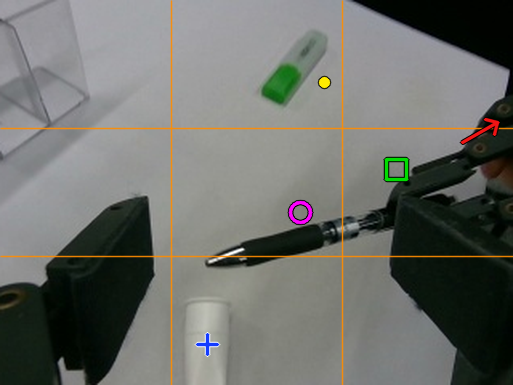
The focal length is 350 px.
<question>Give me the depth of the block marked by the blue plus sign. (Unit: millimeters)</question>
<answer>About 175 millimetres.</answer>
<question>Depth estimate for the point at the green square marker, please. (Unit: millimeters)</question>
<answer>Its depth is about 308 millimetres.</answer>
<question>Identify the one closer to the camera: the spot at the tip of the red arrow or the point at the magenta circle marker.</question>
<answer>Pretty sure it's the spot at the tip of the red arrow.</answer>
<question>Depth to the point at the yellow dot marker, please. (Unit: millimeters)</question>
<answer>That's 354 millimetres.</answer>
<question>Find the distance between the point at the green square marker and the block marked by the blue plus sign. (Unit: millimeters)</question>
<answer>That's roughly 221 millimetres.</answer>
